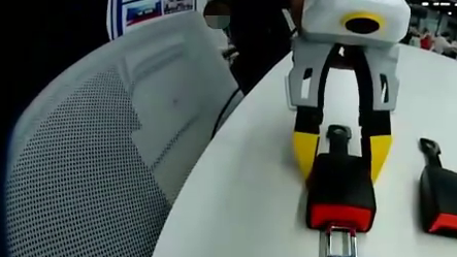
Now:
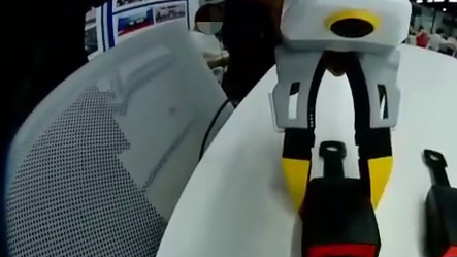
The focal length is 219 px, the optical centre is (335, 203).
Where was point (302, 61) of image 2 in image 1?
[316, 51]
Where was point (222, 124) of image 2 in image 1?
[233, 108]
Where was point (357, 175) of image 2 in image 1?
[359, 153]
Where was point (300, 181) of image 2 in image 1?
[307, 154]
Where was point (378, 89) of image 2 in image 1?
[380, 78]
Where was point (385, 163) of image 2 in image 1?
[384, 141]
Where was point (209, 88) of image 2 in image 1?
[221, 76]
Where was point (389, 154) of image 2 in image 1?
[388, 133]
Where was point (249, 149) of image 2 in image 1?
[258, 131]
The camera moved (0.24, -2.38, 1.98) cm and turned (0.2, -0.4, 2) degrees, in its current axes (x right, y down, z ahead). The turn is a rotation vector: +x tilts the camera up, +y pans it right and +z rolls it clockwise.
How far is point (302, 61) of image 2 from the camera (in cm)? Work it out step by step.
Match in image 1: (316, 51)
Lens distortion: too large to triangulate
Depth by eye ≈ 12.6 cm
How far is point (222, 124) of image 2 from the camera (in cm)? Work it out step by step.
Match in image 1: (233, 108)
Lens distortion: too large to triangulate
Depth by eye ≈ 28.7 cm
